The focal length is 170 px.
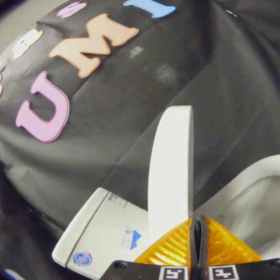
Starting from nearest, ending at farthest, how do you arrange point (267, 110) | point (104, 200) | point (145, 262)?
point (145, 262) < point (104, 200) < point (267, 110)

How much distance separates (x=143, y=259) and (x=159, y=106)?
676 millimetres

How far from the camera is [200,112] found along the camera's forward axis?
693mm

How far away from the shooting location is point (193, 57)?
0.699 meters

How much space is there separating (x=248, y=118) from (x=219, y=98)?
179mm

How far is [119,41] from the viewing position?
2.181ft

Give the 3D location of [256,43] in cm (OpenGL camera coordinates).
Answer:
(59.4, 68.8, -68.5)

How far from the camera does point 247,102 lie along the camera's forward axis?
678mm

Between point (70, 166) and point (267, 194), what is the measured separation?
2.446 ft

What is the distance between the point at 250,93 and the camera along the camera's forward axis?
0.677 m

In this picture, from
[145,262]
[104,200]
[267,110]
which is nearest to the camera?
[145,262]

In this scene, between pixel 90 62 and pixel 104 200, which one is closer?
pixel 104 200

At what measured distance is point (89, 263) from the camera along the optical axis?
0.256 metres

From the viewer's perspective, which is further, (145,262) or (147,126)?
(147,126)

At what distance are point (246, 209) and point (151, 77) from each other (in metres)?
0.670

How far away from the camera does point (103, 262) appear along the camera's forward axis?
266 millimetres

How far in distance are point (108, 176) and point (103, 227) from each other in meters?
0.360

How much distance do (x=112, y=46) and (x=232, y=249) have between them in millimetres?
843

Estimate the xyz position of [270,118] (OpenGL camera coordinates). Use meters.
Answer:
(0.622, 0.140, -0.659)

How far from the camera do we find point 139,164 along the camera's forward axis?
71.1 cm

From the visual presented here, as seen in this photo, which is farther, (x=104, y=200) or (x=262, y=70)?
(x=262, y=70)

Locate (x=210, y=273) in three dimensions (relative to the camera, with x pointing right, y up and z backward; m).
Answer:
(0.025, -0.070, -0.050)

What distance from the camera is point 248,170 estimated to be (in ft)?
1.237
